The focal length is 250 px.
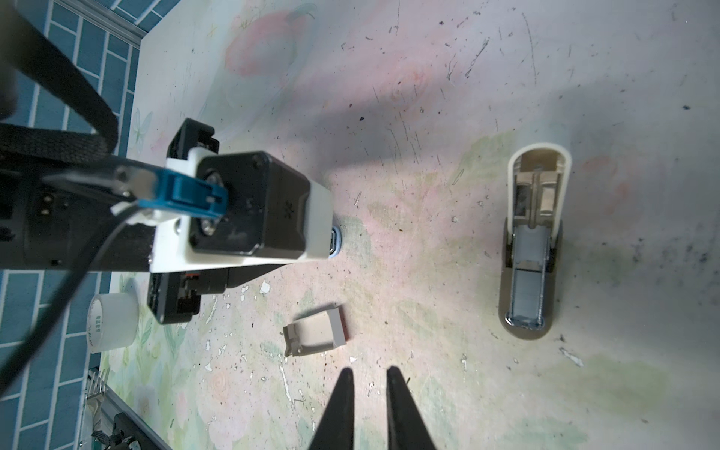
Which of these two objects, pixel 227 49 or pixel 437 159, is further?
pixel 227 49

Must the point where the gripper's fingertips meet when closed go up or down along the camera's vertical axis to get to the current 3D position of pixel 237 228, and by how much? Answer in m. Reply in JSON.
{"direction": "up", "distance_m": 0.052}

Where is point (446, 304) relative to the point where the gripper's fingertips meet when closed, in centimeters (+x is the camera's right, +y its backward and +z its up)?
(5.8, -8.6, 0.5)

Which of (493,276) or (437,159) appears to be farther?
(437,159)

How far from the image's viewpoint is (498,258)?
16.6 cm

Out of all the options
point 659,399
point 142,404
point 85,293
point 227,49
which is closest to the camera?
point 659,399

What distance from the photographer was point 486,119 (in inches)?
7.01

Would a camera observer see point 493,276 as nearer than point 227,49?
Yes

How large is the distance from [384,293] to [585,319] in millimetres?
125

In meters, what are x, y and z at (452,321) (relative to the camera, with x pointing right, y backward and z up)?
(0.060, -0.177, -0.056)

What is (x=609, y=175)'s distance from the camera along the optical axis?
14.1cm

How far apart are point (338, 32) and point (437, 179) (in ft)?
0.621

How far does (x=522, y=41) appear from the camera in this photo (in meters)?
0.171

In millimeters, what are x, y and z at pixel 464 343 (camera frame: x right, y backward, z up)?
(67, -172, -68)

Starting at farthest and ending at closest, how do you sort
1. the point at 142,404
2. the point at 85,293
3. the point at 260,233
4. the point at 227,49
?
the point at 85,293, the point at 142,404, the point at 227,49, the point at 260,233

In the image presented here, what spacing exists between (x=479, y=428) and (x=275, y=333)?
0.198 meters

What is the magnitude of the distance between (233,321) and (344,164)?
22.2cm

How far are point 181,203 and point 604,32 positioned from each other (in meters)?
0.230

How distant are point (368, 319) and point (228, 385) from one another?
0.700ft

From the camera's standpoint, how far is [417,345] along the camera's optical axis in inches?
7.42

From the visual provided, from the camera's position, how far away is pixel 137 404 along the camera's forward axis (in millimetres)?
423

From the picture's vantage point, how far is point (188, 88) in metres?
0.432

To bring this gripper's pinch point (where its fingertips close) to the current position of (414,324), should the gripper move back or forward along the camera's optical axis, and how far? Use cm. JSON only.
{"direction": "forward", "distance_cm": 9.6}

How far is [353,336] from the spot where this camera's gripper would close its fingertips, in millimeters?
127

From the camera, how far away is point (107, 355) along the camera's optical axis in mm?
512

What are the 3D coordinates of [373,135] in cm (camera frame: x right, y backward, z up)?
(0.7, -22.6, 8.3)

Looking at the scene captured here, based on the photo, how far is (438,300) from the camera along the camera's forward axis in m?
0.183
